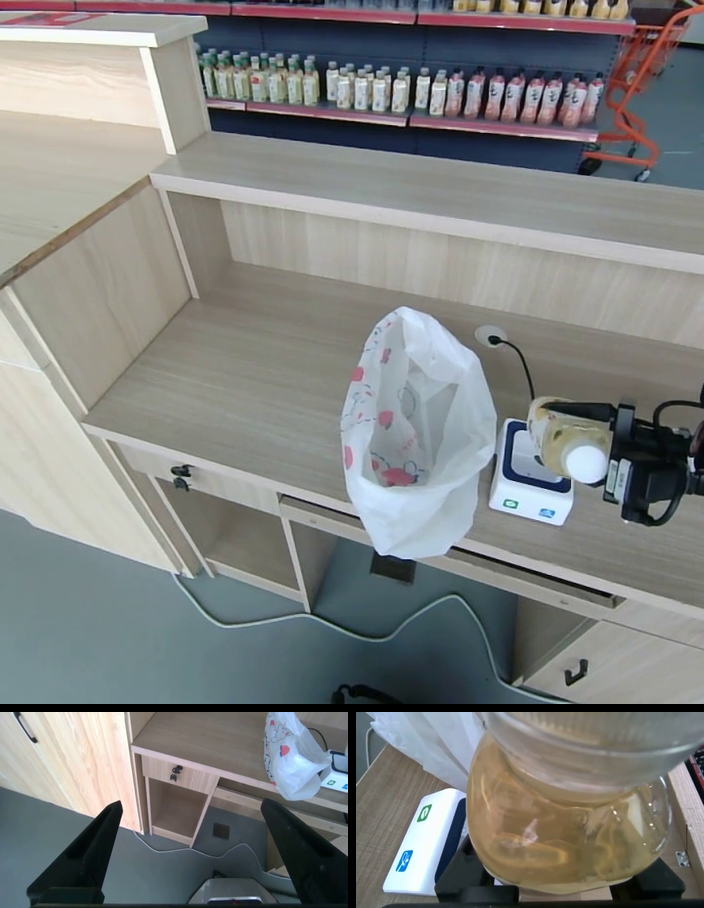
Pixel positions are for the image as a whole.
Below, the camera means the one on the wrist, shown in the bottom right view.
Does pixel x=374, y=887 lie farther from the camera than pixel x=390, y=804? (yes/no)

No

hey which is further back, pixel x=682, y=803 or pixel x=389, y=731

Pixel x=682, y=803

Let me know the depth of pixel x=415, y=735. Measure in millimetres.

~163mm

Distance of pixel x=691, y=803 from the lens in millimetres?

~258mm

Estimate how far from the lens pixel x=374, y=829 is. Measure in millimetres.

~152mm

How far is pixel x=390, y=804 away from pixel x=415, y=735 in millimetres?

~69mm

